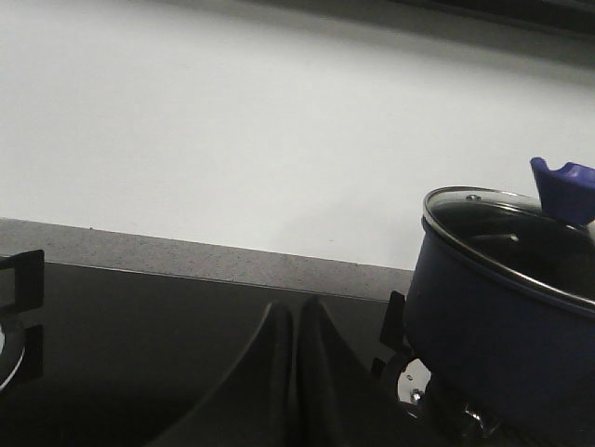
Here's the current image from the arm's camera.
Input: which is deeper pixel [185, 388] or pixel [478, 158]
Reply in plain English.
Output: For pixel [185, 388] versus pixel [478, 158], the deeper object is pixel [478, 158].
Input: Please identify which of pixel [19, 284] and pixel [296, 127] is nearest the camera. Reply in plain English.
Output: Comparing pixel [19, 284] with pixel [296, 127], the nearer to the camera is pixel [19, 284].
Input: I need to know which of pixel [491, 163] and pixel [4, 350] is farther from the camera. Reply in plain English.
Output: In this photo, of pixel [491, 163] and pixel [4, 350], the more distant one is pixel [491, 163].
Input: How distant is pixel [296, 127] from pixel [4, 350]? Reply in plain English.
Output: The distance separating pixel [4, 350] and pixel [296, 127] is roughly 340 millimetres.
Input: Camera distance of pixel [545, 371]? Reply in plain English.
Output: Along the camera's viewing axis, pixel [545, 371] is 237 millimetres out.
